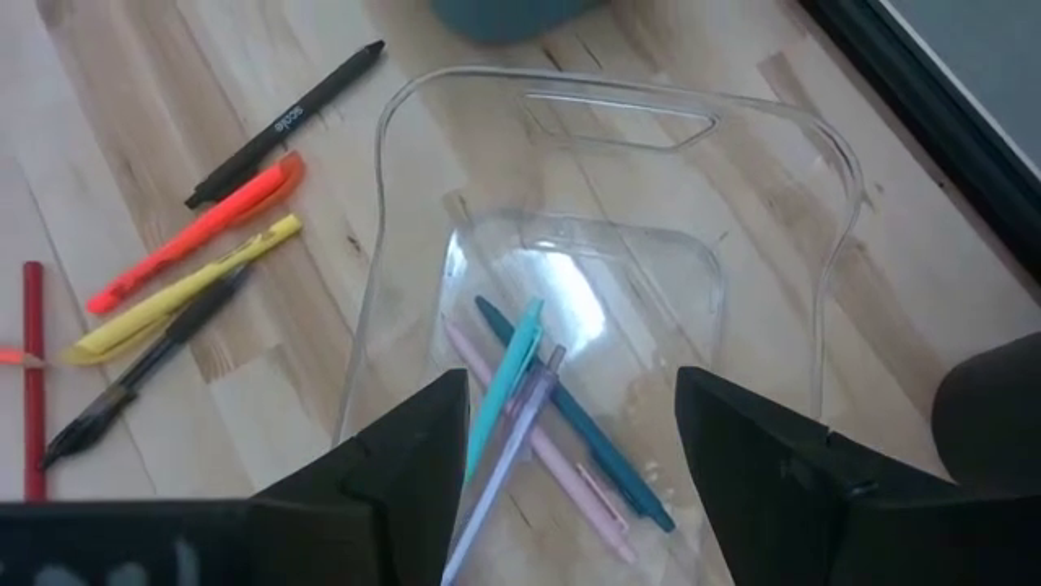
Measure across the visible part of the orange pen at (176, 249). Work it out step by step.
Real size ≈ 13.8 cm
Opposite edges: (87, 309), (304, 164)
Size in pixels = √((304 - 87)² + (309 - 164)²) = 261 px
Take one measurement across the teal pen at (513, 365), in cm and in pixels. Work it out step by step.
Real size ≈ 9.3 cm
Opposite edges: (465, 481), (541, 299)
Size in pixels = √((541 - 465)² + (481 - 299)²) = 197 px
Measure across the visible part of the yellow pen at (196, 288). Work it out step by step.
Real size ≈ 13.8 cm
Opposite edges: (72, 362), (300, 227)
Size in pixels = √((300 - 72)² + (362 - 227)²) = 265 px
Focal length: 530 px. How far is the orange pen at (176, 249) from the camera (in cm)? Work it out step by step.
Depth = focal length × real size / size in pixels = 530 × 13.8 / 261 = 28.0 cm
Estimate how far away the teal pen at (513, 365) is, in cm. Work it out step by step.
Depth = focal length × real size / size in pixels = 530 × 9.3 / 197 = 25.0 cm
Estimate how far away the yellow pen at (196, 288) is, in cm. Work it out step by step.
Depth = focal length × real size / size in pixels = 530 × 13.8 / 265 = 27.6 cm
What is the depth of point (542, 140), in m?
0.300
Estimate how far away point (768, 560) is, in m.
0.074
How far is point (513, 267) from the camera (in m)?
0.284
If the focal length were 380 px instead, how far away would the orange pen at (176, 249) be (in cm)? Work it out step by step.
Depth = focal length × real size / size in pixels = 380 × 13.8 / 261 = 20.1 cm
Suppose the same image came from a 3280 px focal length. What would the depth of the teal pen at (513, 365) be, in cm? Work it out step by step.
Depth = focal length × real size / size in pixels = 3280 × 9.3 / 197 = 154.8 cm
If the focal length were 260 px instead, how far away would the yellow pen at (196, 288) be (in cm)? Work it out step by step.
Depth = focal length × real size / size in pixels = 260 × 13.8 / 265 = 13.5 cm
